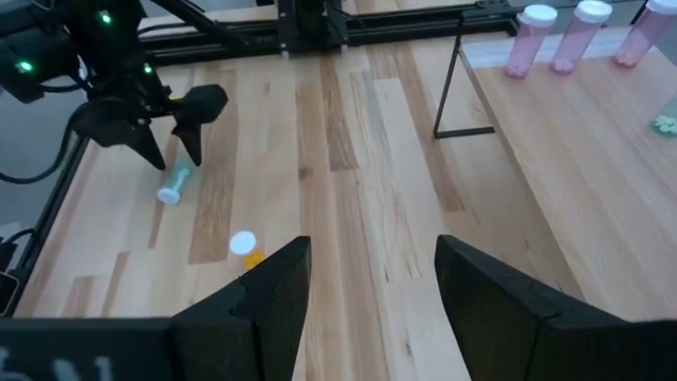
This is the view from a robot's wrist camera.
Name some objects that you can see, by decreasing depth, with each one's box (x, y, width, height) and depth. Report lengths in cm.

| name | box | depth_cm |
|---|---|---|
| orange bottle | [230, 231, 34, 40] | 34.3 |
| pink bottle | [612, 0, 65, 68] | 30.1 |
| pink bottle | [505, 4, 52, 74] | 29.3 |
| pink bottle | [549, 0, 63, 75] | 29.2 |

